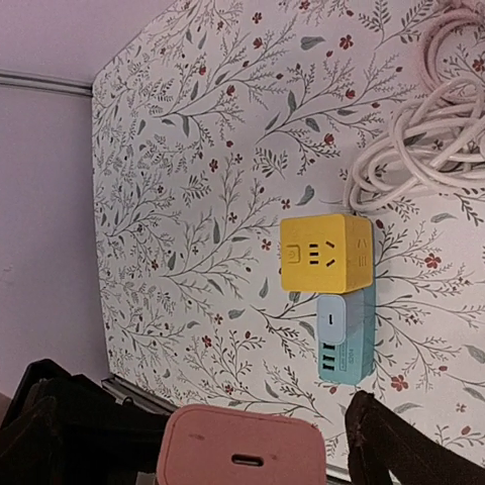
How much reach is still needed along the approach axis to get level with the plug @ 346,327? 139mm
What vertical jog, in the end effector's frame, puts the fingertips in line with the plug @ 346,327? 83mm down
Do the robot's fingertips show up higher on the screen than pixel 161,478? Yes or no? yes
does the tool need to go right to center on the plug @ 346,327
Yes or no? yes
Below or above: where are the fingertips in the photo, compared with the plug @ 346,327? below
